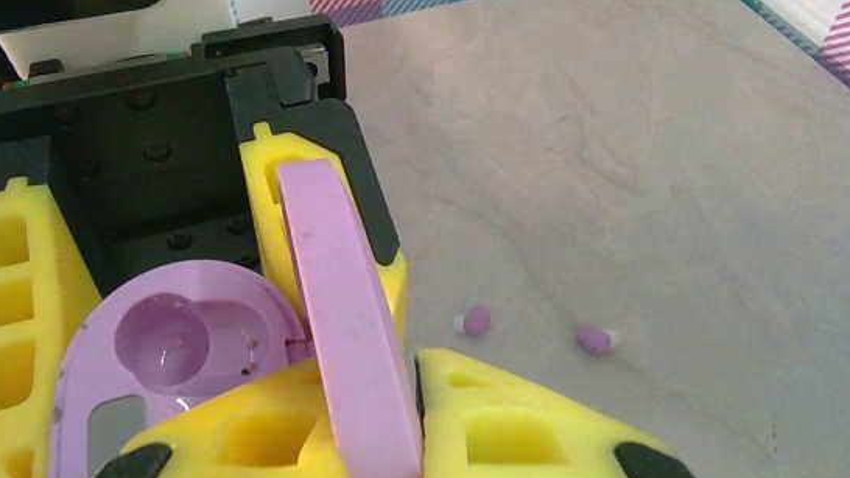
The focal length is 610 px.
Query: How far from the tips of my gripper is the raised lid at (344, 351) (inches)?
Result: 1.2
